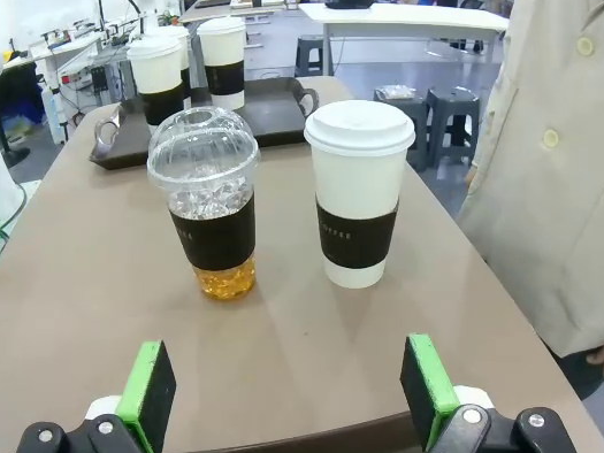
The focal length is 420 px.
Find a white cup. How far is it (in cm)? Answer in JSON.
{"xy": [221, 35], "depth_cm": 67.7}
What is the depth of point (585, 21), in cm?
31.5
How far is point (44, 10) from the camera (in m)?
1.674
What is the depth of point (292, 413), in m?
0.294
